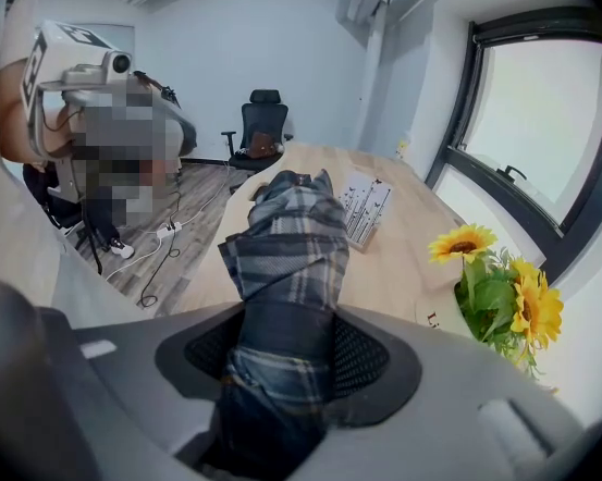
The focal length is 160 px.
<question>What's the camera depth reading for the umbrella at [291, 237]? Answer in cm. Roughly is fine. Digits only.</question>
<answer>9</answer>
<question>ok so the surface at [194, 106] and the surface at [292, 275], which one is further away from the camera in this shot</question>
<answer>surface at [194, 106]</answer>
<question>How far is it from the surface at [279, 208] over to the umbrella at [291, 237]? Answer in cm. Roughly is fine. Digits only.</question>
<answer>2</answer>
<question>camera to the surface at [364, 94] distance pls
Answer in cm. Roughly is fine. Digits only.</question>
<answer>112</answer>
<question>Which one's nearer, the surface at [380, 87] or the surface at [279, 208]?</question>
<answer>surface at [279, 208]</answer>
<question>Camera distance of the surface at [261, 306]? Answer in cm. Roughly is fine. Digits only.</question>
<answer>8</answer>
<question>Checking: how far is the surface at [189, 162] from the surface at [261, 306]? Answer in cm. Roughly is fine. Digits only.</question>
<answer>320</answer>
